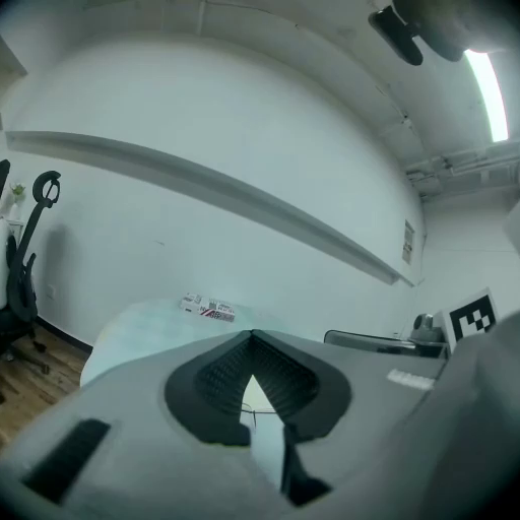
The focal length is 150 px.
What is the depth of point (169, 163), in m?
0.837
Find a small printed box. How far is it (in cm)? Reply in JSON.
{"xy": [211, 308], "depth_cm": 68.4}
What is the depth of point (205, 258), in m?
0.965
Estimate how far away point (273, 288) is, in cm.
110.3
